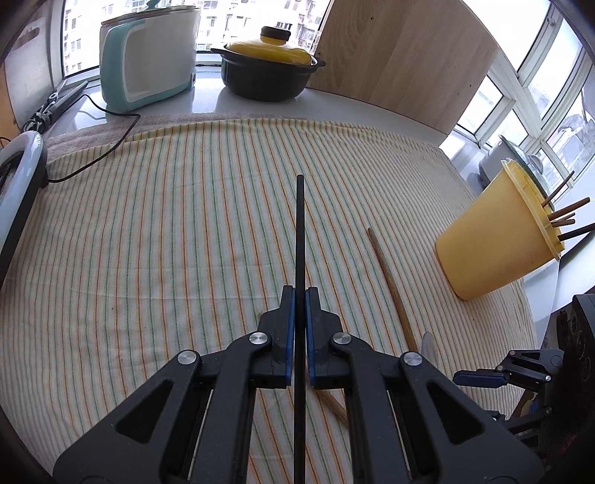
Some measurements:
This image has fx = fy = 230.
What distance is the black chopstick near [300, 238] from the camera at? (Unit: millimeters) A rough figure will do. Approx. 146 mm
Does the striped cloth near [167, 223] sit beyond the 200 mm mark from the camera? No
The spot at pixel [179, 139]: more than 360 mm from the lens or not? No
Taking depth into account, what's the distance between the spot at pixel [163, 162] and the striped cloth near [167, 223]? (Unit: millimeters) A rough figure will do. Approx. 76 mm
How much extra depth does the spot at pixel [276, 120] have over the spot at pixel [163, 162]? (Unit: millimeters) A rough figure will do. Approx. 84 mm
If you measured straight from the spot at pixel [469, 276] to the black chopstick near [300, 238] with a ruler, what would you get? (Unit: millimeters) A rough figure will do. Approx. 194 mm
